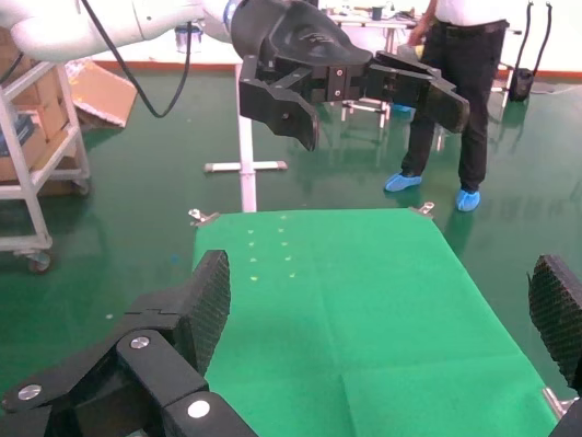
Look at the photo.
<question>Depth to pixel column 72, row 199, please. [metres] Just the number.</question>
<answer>2.792</answer>
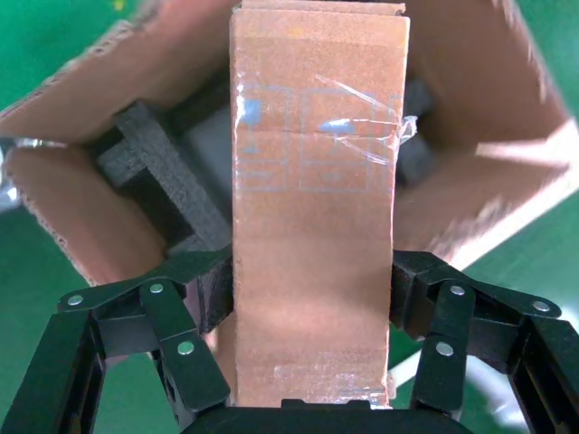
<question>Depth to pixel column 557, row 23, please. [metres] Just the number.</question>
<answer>0.550</answer>
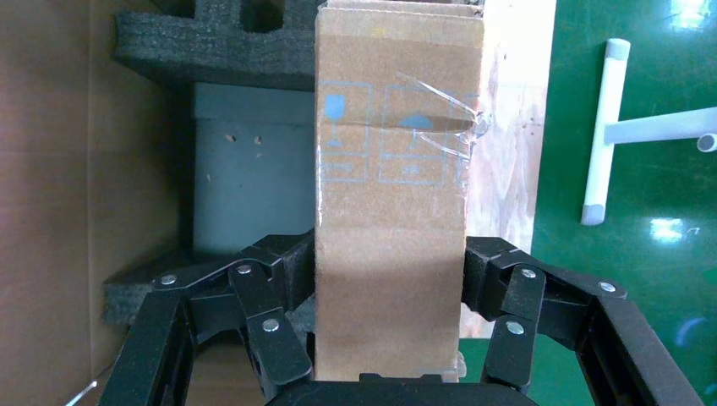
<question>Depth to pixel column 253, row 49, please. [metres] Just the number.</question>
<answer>0.358</answer>
